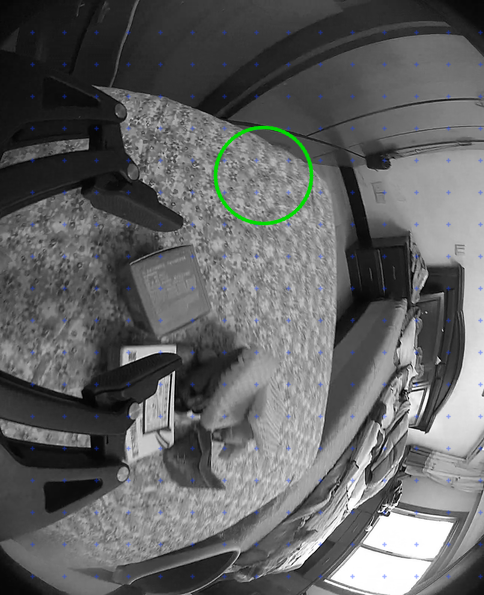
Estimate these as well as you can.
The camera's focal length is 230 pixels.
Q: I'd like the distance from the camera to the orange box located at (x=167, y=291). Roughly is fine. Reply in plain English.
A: Roughly 13 cm from the viewpoint.
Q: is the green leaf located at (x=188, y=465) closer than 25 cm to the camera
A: Yes.
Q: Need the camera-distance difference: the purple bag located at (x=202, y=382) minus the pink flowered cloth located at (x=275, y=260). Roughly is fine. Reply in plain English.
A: Something like -9 cm.
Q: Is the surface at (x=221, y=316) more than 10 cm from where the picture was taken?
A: Yes.
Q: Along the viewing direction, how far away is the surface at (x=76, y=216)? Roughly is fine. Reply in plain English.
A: 13 cm.
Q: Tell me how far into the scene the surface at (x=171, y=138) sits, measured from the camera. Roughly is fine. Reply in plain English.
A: 17 cm from the camera.
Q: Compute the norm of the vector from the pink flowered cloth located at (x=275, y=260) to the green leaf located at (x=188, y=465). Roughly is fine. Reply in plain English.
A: 23 cm or so.
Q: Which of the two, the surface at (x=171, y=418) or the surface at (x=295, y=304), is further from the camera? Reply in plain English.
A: The surface at (x=295, y=304) is more distant.
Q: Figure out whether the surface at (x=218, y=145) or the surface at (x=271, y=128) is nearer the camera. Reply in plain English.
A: The nearer one is the surface at (x=218, y=145).
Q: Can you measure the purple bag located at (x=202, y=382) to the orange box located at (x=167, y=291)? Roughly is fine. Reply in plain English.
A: Roughly 8 cm in a straight line.
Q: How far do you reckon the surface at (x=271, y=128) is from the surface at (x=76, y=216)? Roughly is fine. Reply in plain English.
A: Looks like 66 cm.
